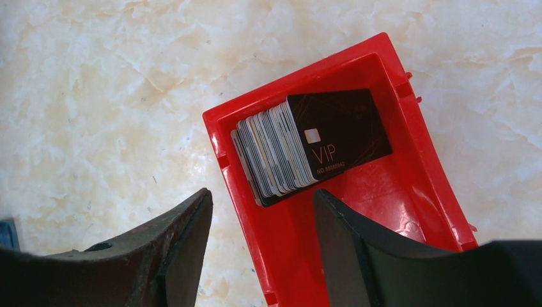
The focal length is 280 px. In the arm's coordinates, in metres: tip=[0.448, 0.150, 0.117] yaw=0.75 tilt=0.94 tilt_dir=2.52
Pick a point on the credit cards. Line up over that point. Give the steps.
Credit cards: pixel (275, 157)
Where the gripper would land: (276, 189)
Gap right in the picture ≈ 0.000 m
Gap up in the picture ≈ 0.021 m
Picture right, in the arm's axes = (cos(yaw), sin(yaw)) = (cos(0.75), sin(0.75)) = (0.732, 0.682)
Picture up, in the arm's axes = (-sin(yaw), cos(yaw)) = (-0.682, 0.732)
Move = gap right × picture right + gap up × picture up = 0.000 × (0.732, 0.682) + 0.021 × (-0.682, 0.732) = (-0.014, 0.015) m
New position = tip + move = (0.448, 0.150) + (-0.014, 0.015) = (0.434, 0.165) m
Length of the move = √((-0.014)² + 0.015²) = 0.021 m
Already lined up (within 0.02 m)? 0.021 ≥ 0.02, so no
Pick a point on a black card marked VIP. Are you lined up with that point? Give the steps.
Black card marked VIP: pixel (339, 132)
Where the gripper would land: (276, 189)
Gap right in the picture ≈ 0.039 m
Gap up in the picture ≈ 0.037 m
Picture right, in the arm's axes = (cos(yaw), sin(yaw)) = (cos(0.75), sin(0.75)) = (0.732, 0.682)
Picture up, in the arm's axes = (-sin(yaw), cos(yaw)) = (-0.682, 0.732)
Move = gap right × picture right + gap up × picture up = 0.039 × (0.732, 0.682) + 0.037 × (-0.682, 0.732) = (0.003, 0.054) m
New position = tip + move = (0.448, 0.150) + (0.003, 0.054) = (0.451, 0.204) m
Length of the move = √(0.003² + 0.054²) = 0.054 m
Lined up (within 0.02 m)? 0.054 ≥ 0.02, so no
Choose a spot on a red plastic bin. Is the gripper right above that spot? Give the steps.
Red plastic bin: pixel (383, 210)
Where the gripper would land: (276, 189)
Gap right in the picture ≈ 0.073 m
Gap up in the picture ≈ -0.020 m
Picture right, in the arm's axes = (cos(yaw), sin(yaw)) = (cos(0.75), sin(0.75)) = (0.732, 0.682)
Picture up, in the arm's axes = (-sin(yaw), cos(yaw)) = (-0.682, 0.732)
Move = gap right × picture right + gap up × picture up = 0.073 × (0.732, 0.682) + (-0.020) × (-0.682, 0.732) = (0.067, 0.035) m
New position = tip + move = (0.448, 0.150) + (0.067, 0.035) = (0.515, 0.185) m
Length of the move = √(0.067² + 0.035²) = 0.076 m
Lined up (within 0.02 m)? 0.076 ≥ 0.02, so no
